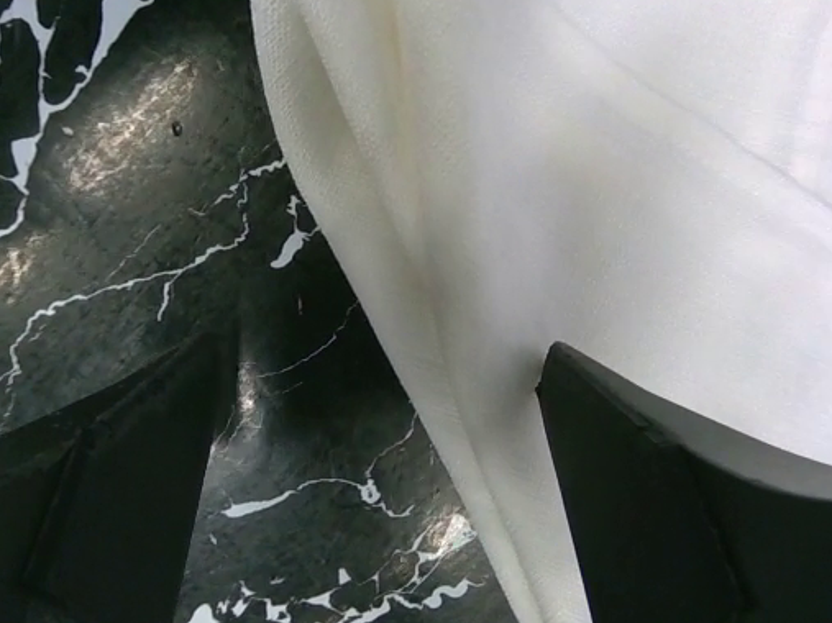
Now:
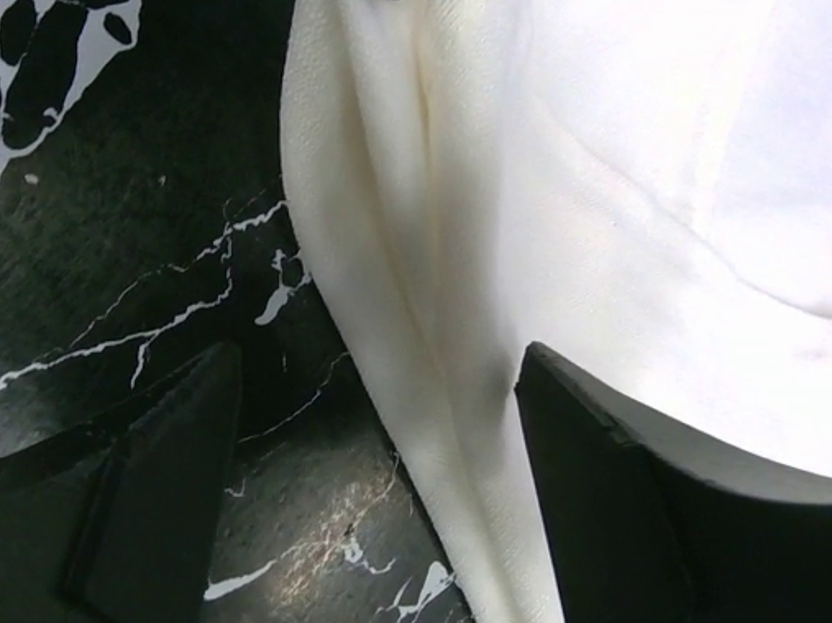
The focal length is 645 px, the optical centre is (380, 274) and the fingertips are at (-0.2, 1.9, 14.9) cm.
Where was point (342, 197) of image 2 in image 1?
[331, 146]
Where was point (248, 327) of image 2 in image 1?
[264, 269]
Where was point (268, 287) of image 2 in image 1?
[283, 232]
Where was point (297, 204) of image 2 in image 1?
[290, 154]
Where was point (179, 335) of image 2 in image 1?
[199, 275]
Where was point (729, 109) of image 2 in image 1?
out of view
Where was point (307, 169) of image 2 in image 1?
[291, 117]
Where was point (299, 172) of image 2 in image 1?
[285, 120]
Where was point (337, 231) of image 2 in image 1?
[333, 183]
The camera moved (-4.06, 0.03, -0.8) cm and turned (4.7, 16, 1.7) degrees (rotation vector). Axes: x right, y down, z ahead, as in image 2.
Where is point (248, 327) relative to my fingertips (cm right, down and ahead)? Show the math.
Same point in image 1: (264, 269)
Lens distortion: small
Corrected for the turn = (264, 269) rotated by (-4.7, -16, -1.7) degrees = (63, 331)
Parallax in x = 63 - 248 = -185 px
Pixels from centre = 63 - 380 = -317 px
Depth = (focal length * move right - pixels from centre * move ahead) / parallax = (645 * (-4.06) - (-317) * (-0.8)) / (-185) = (-2618.7 - 253.6) / (-185) = -2872.3 / (-185) = 15.5 cm
Right of the camera = (x - centre x) * depth / focal length = (248 - 380) * 15.5 / 645 = -3.2 cm
Down from the camera = (y - centre y) * depth / focal length = (327 - 274) * 15.5 / 645 = 1.3 cm
From the fingertips = (right, down, depth) - fingertips = (-3.2, 1.3, 15.5) - (-0.2, 1.9, 14.9) = (-3.0, -0.6, 0.6) cm
Between the fingers? maybe
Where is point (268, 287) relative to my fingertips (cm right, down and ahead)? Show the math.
Same point in image 1: (283, 232)
Lens distortion: small
Corrected for the turn = (283, 232) rotated by (-4.7, -16, -1.7) degrees = (85, 290)
Parallax in x = 85 - 268 = -183 px
Pixels from centre = 85 - 380 = -295 px
Depth = (focal length * move right - pixels from centre * move ahead) / parallax = (645 * (-4.06) - (-295) * (-0.8)) / (-183) = (-2618.7 - 236) / (-183) = -2854.7 / (-183) = 15.6 cm
Right of the camera = (x - centre x) * depth / focal length = (268 - 380) * 15.6 / 645 = -2.7 cm
Down from the camera = (y - centre y) * depth / focal length = (287 - 274) * 15.6 / 645 = 0.3 cm
From the fingertips = (right, down, depth) - fingertips = (-2.7, 0.3, 15.6) - (-0.2, 1.9, 14.9) = (-2.5, -1.6, 0.7) cm
Between the fingers? no
